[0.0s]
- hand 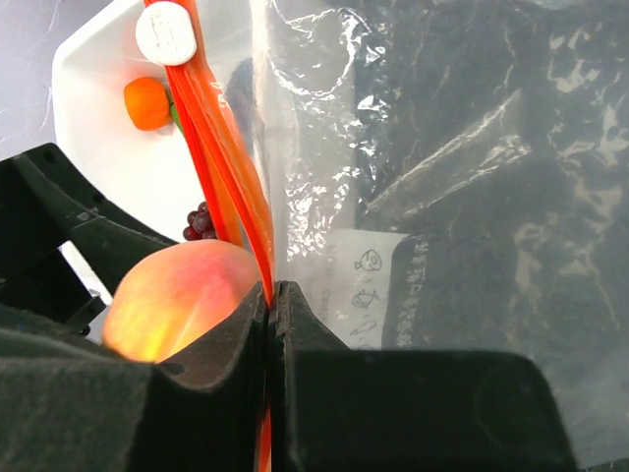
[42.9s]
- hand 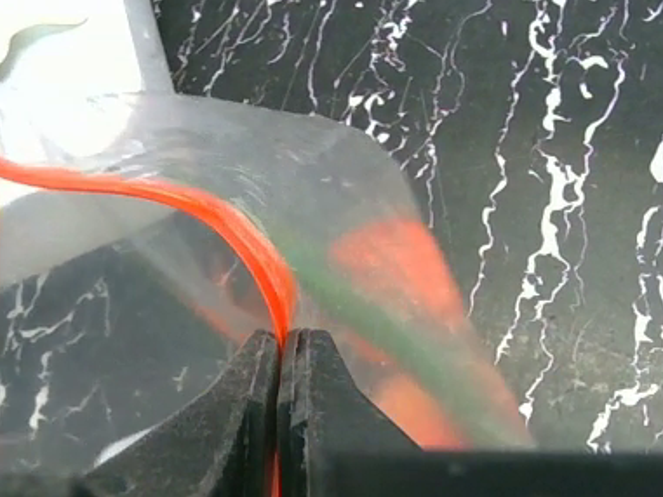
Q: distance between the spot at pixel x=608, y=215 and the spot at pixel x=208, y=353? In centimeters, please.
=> 25.4 cm.
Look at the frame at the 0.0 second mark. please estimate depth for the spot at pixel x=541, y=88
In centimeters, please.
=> 30.8 cm.
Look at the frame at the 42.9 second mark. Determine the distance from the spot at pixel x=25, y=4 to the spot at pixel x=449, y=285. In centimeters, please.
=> 40.5 cm.
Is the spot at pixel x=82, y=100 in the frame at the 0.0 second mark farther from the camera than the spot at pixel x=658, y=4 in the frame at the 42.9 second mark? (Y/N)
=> Y.
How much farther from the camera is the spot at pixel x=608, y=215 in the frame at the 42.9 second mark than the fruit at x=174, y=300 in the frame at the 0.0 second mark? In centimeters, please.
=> 29.9 cm.
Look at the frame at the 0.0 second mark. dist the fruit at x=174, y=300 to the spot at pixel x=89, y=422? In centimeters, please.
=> 12.1 cm.
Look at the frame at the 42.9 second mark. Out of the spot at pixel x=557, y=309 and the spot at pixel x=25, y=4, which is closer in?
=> The spot at pixel x=557, y=309.
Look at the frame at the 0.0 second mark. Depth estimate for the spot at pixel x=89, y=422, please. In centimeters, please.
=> 3.0 cm.
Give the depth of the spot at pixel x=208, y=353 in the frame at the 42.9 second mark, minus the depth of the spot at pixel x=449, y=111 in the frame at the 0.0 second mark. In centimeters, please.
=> 11.3 cm.
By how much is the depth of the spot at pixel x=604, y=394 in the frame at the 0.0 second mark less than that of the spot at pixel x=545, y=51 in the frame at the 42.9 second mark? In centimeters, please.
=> 18.8 cm.
